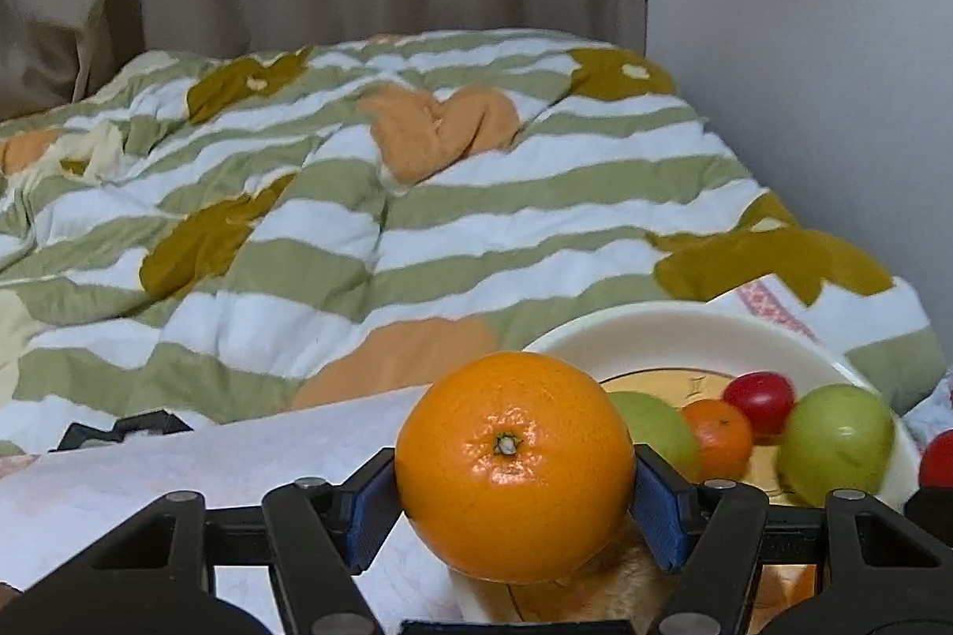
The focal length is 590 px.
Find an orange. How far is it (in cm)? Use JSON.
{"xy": [514, 457], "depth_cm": 11.9}
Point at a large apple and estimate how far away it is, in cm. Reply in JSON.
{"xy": [839, 436], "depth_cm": 20.1}
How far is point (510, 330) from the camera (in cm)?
48.4
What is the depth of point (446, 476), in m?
0.12
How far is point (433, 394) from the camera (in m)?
0.13
